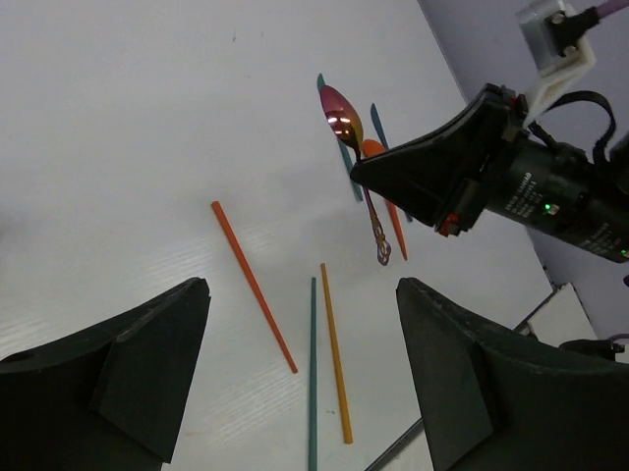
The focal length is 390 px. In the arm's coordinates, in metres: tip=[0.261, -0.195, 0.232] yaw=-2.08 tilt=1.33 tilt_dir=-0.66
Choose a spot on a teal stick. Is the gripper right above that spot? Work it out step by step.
Teal stick: pixel (313, 284)
Going straight down, the gripper lands at: (173, 347)
Error right in the picture ≈ 0.138 m
Error up in the picture ≈ 0.076 m
Picture right, in the arm's axes = (cos(yaw), sin(yaw)) = (cos(-2.08), sin(-2.08)) = (-0.487, -0.873)
Picture up, in the arm's axes = (-sin(yaw), cos(yaw)) = (0.873, -0.487)
Move = error right · picture right + error up · picture up = 0.138 · (-0.487, -0.873) + 0.076 · (0.873, -0.487) = (-0.001, -0.157) m
Goal = tip + move = (0.261, -0.195) + (-0.001, -0.157) = (0.260, -0.352) m
Length of the move = √((-0.001)² + (-0.157)²) = 0.157 m
Lined up (within 0.02 m)? 0.157 ≥ 0.02, so no
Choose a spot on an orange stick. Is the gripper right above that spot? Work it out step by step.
Orange stick: pixel (217, 208)
Going straight down, the gripper lands at: (173, 347)
Error right in the picture ≈ 0.023 m
Error up in the picture ≈ 0.133 m
Picture right, in the arm's axes = (cos(yaw), sin(yaw)) = (cos(-2.08), sin(-2.08)) = (-0.487, -0.873)
Picture up, in the arm's axes = (-sin(yaw), cos(yaw)) = (0.873, -0.487)
Move = error right · picture right + error up · picture up = 0.023 · (-0.487, -0.873) + 0.133 · (0.873, -0.487) = (0.105, -0.085) m
Goal = tip + move = (0.261, -0.195) + (0.105, -0.085) = (0.366, -0.280) m
Length of the move = √(0.105² + (-0.085)²) = 0.135 m
Lined up (within 0.02 m)? 0.135 ≥ 0.02, so no
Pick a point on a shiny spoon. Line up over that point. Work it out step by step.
Shiny spoon: pixel (341, 117)
Going straight down, the gripper lands at: (173, 347)
Error right in the picture ≈ 0.066 m
Error up in the picture ≈ 0.153 m
Picture right, in the arm's axes = (cos(yaw), sin(yaw)) = (cos(-2.08), sin(-2.08)) = (-0.487, -0.873)
Picture up, in the arm's axes = (-sin(yaw), cos(yaw)) = (0.873, -0.487)
Move = error right · picture right + error up · picture up = 0.066 · (-0.487, -0.873) + 0.153 · (0.873, -0.487) = (0.101, -0.132) m
Goal = tip + move = (0.261, -0.195) + (0.101, -0.132) = (0.362, -0.327) m
Length of the move = √(0.101² + (-0.132)²) = 0.166 m
Lined up before moving (within 0.02 m)? 0.166 ≥ 0.02, so no
